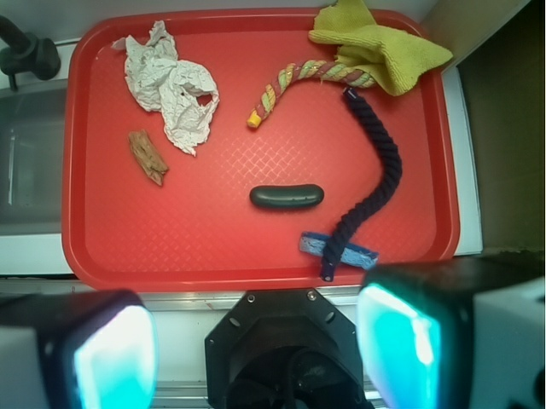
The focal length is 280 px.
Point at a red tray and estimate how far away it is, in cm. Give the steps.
Position in the image: (102, 256)
Edges: (65, 153), (372, 147)
Size in the image = √((372 − 65)² + (153 − 147)²) = 307 px
True size ≈ 32.9 cm
Depth = focal length × true size ÷ size in the image = 280 × 32.9 ÷ 307 = 30.0 cm
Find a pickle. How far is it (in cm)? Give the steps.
Position in the image: (287, 197)
Edges: (250, 198), (323, 195)
Size in the image = √((323 − 250)² + (198 − 195)²) = 73 px
True size ≈ 7.4 cm
Depth = focal length × true size ÷ size in the image = 280 × 7.4 ÷ 73 = 28.4 cm
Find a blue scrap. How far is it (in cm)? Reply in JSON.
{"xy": [315, 245], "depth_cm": 27.8}
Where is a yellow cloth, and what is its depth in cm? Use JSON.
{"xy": [384, 47], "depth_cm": 27.1}
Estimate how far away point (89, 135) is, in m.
0.301
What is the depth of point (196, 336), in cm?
29.0
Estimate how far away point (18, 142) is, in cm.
30.5
